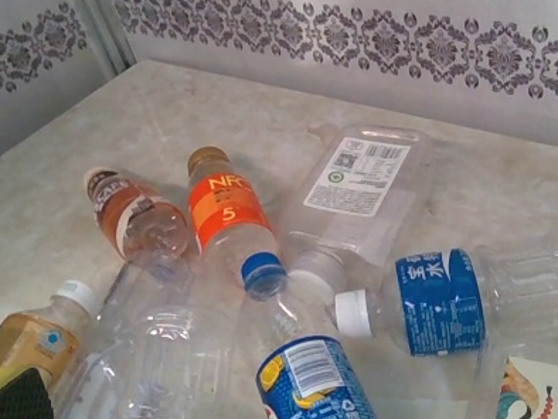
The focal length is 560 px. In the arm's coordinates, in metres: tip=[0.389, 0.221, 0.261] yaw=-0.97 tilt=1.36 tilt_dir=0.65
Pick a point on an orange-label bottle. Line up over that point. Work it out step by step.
Orange-label bottle: pixel (223, 198)
Going straight down, the gripper lands: below the picture
Gap right in the picture ≈ -0.111 m
Gap up in the picture ≈ 0.282 m
Picture right, in the arm's axes = (cos(yaw), sin(yaw)) = (cos(-0.97), sin(-0.97)) = (0.565, -0.825)
Picture up, in the arm's axes = (-sin(yaw), cos(yaw)) = (0.825, 0.565)
Move = gap right · picture right + gap up · picture up = -0.111 · (0.565, -0.825) + 0.282 · (0.825, 0.565) = (0.170, 0.251) m
New position = tip + move = (0.389, 0.221) + (0.170, 0.251) = (0.559, 0.472) m
Distance to move = √(0.170² + 0.251²) = 0.303 m
Lined up already (within 0.02 m)? 0.303 ≥ 0.02, so no
